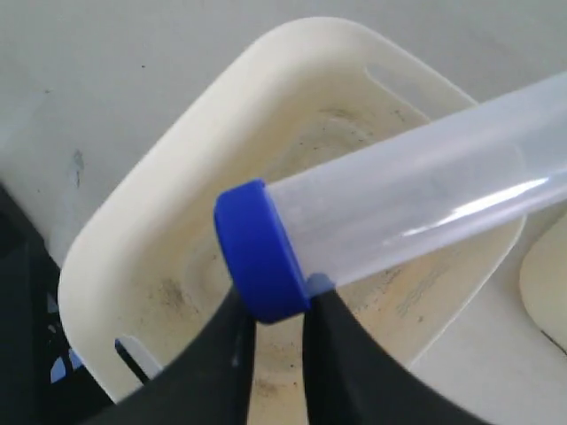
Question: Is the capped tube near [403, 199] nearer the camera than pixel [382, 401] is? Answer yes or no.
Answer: no

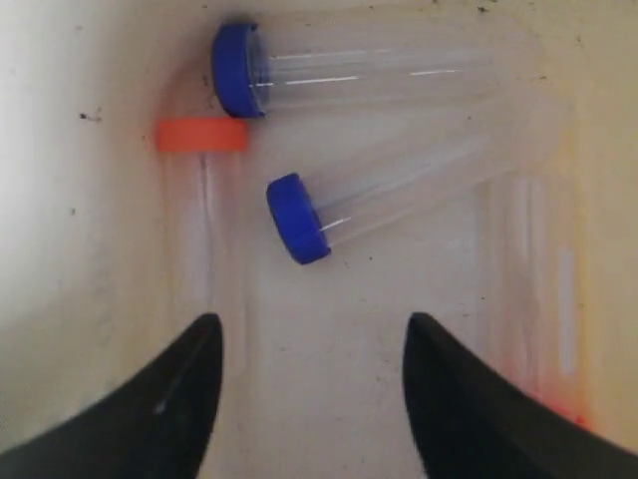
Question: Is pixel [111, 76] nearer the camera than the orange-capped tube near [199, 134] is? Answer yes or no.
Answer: yes

